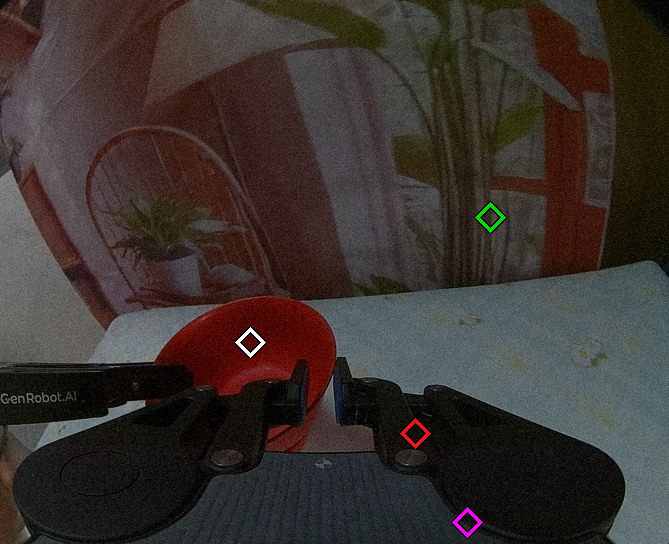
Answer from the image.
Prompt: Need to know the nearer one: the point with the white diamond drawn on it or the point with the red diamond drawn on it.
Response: It's the point with the red diamond drawn on it.

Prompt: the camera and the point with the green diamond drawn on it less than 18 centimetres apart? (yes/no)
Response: No

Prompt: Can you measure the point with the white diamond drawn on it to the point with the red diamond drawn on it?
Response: That's roughly 15.5 centimetres.

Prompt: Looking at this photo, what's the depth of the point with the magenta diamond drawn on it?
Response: Estimated at 3.7 centimetres.

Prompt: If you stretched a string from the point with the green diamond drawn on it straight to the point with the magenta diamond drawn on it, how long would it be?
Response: Looks like 38.7 centimetres.

